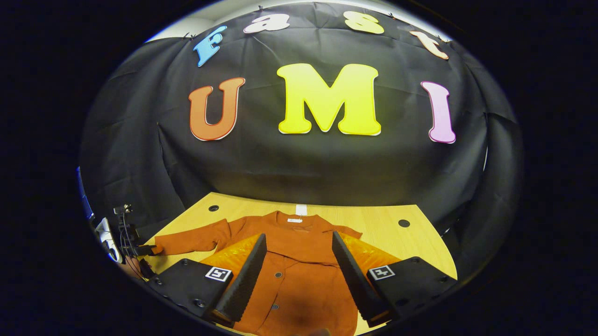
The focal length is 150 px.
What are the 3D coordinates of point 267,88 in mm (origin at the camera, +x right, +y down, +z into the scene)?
(-121, -359, 478)

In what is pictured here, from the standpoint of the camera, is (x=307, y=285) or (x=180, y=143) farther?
(x=180, y=143)

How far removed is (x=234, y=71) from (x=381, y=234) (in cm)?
96.0

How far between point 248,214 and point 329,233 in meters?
0.355

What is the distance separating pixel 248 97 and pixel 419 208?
986 millimetres

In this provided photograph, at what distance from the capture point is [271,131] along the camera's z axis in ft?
1.767

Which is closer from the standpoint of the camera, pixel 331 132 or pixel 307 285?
pixel 307 285

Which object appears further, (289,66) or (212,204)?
(212,204)

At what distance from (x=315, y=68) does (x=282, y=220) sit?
67.7cm

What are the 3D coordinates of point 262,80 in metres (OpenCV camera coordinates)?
(-0.146, -0.403, 0.468)

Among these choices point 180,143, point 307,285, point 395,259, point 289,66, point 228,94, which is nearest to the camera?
point 395,259

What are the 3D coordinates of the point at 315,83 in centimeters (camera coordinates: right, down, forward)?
(5.4, -35.6, 44.4)

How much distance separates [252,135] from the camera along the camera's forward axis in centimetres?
55.3

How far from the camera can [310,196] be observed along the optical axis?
0.656 meters

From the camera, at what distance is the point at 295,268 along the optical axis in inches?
13.64

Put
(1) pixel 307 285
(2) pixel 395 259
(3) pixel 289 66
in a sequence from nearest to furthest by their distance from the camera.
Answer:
(2) pixel 395 259
(1) pixel 307 285
(3) pixel 289 66

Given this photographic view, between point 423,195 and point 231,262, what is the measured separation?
813 millimetres

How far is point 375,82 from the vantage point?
1.301ft

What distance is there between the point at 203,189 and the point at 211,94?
60.8 centimetres

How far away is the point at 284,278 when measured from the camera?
0.308 metres

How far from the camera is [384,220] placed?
1.755ft

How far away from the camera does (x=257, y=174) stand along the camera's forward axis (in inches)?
24.56

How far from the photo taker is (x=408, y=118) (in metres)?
0.417
